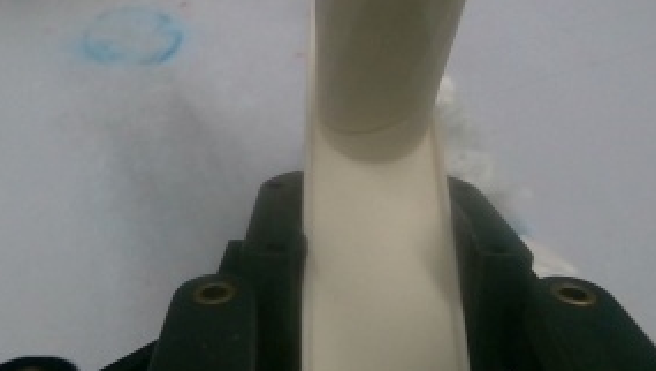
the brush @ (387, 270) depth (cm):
8.6
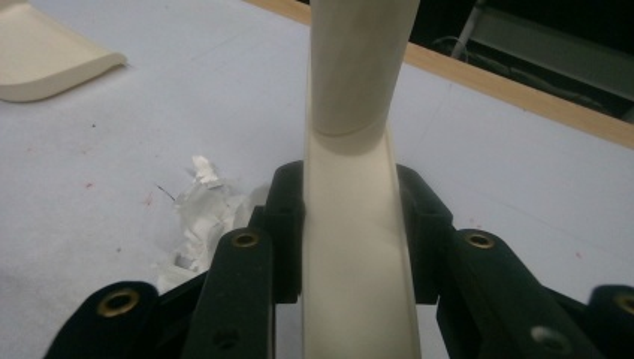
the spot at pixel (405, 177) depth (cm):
9.7
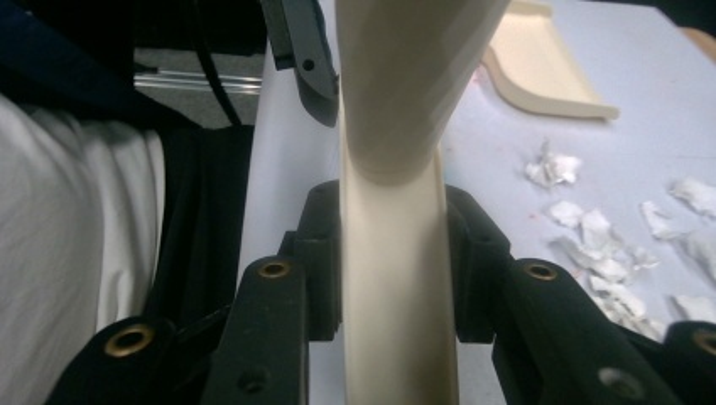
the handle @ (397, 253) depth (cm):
8.7
